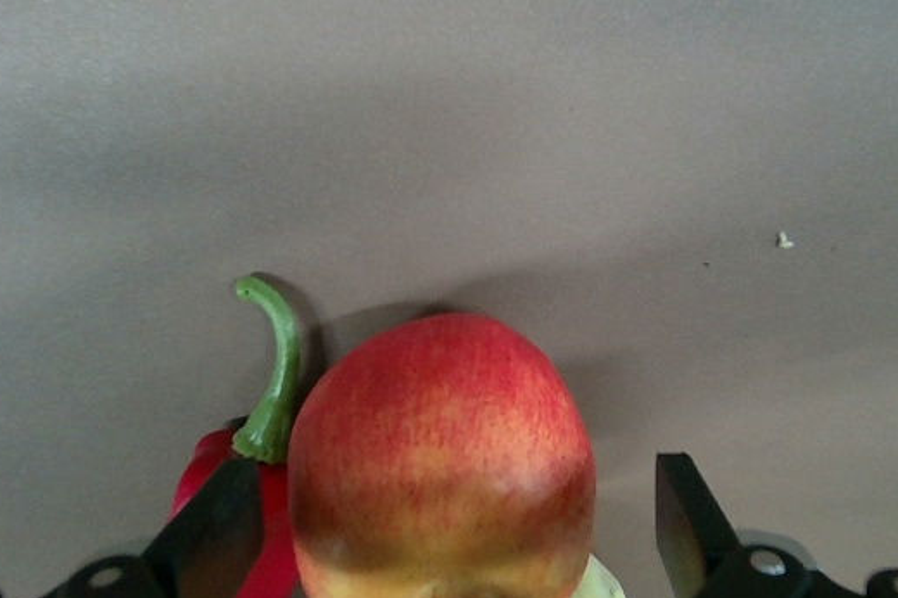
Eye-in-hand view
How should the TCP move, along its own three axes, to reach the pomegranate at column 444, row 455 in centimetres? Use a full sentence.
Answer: The arm brings its fingertips to the pomegranate at column 444, row 455 by translating the gripper 0.1 centimetres left, 1.6 centimetres up and 2.7 centimetres back.
